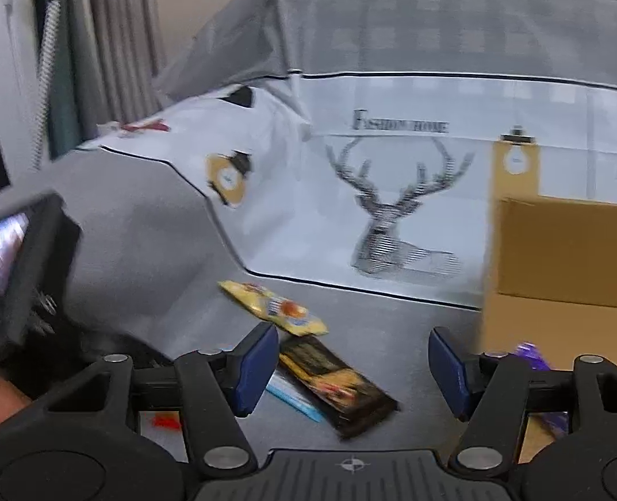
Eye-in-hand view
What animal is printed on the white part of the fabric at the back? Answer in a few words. A deer with antlers.
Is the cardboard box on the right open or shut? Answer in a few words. It is open.
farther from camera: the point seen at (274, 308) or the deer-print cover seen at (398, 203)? The deer-print cover.
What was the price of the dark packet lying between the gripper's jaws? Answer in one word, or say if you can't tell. Can't tell.
